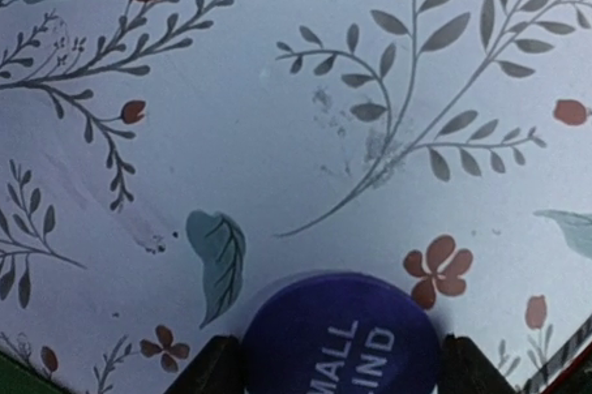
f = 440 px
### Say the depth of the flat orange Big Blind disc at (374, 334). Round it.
Not in this picture

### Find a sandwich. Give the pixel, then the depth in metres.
Sandwich not visible

